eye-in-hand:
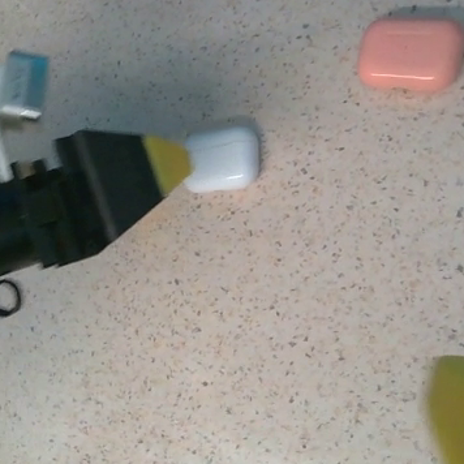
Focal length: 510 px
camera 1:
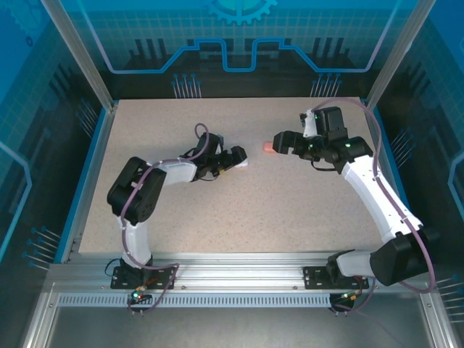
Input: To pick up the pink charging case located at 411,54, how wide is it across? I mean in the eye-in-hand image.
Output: about 0.058 meters
